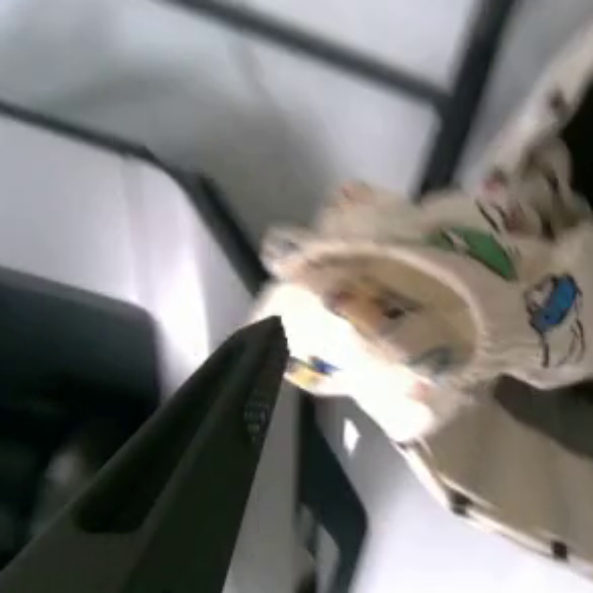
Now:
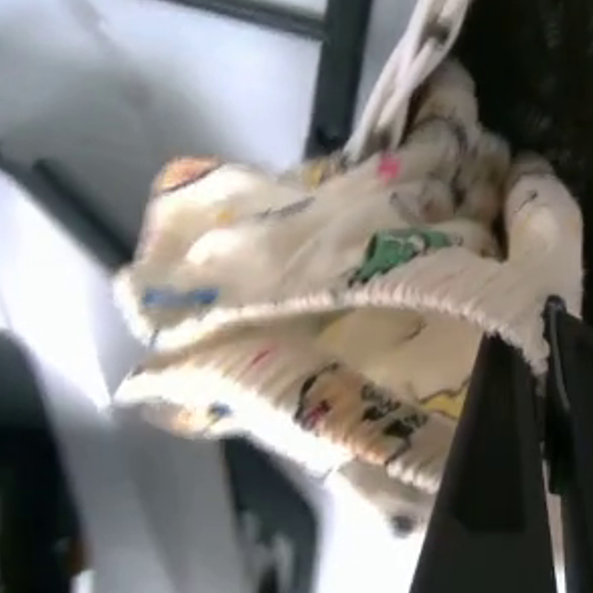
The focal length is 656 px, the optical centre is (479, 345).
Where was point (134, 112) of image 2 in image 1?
[270, 150]
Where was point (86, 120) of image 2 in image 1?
[229, 152]
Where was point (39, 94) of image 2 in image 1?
[196, 125]
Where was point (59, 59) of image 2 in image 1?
[219, 99]
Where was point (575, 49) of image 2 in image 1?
out of view
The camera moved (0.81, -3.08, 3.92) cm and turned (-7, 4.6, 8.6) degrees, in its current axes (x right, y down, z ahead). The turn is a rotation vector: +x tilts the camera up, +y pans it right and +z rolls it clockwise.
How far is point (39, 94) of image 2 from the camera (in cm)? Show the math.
Match in image 1: (196, 125)
Lens distortion: too large to triangulate
Depth by eye: about 53.2 cm
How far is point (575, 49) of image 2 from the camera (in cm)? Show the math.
Match in image 1: out of view, so can't triangulate
Depth by eye: about 62.5 cm
